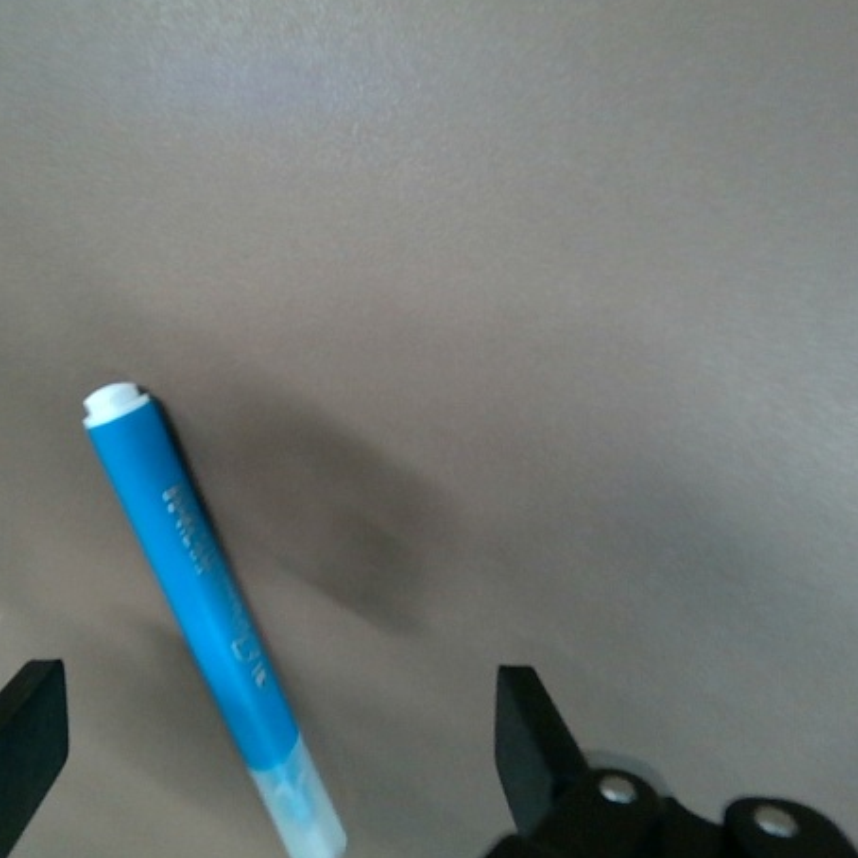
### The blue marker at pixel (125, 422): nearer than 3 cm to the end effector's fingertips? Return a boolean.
False

